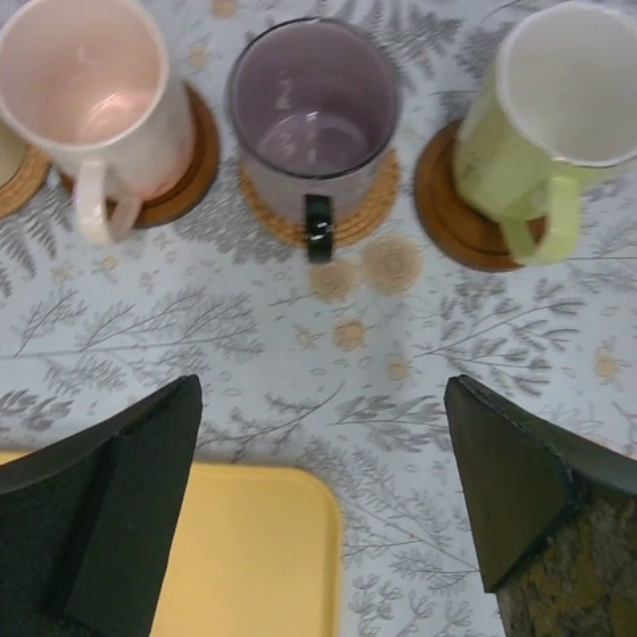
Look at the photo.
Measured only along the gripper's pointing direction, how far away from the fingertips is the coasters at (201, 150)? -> 224 mm
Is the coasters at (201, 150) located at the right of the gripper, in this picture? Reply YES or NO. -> NO
